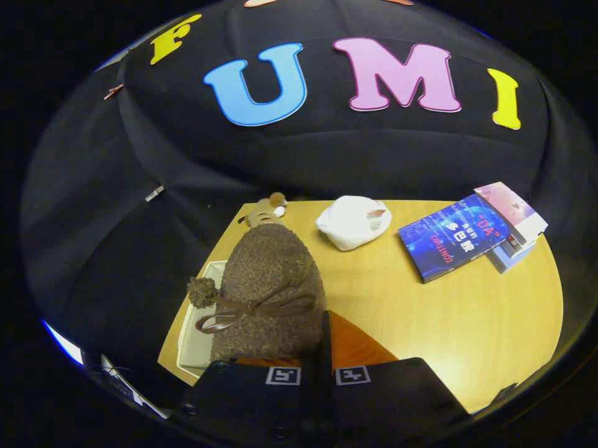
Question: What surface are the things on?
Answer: A light wood-colored tabletop

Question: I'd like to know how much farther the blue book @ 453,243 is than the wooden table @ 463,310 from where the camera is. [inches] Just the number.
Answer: 3.0

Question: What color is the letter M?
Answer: The letter M is pink.

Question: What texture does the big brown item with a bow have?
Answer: Fuzzy and nubbly

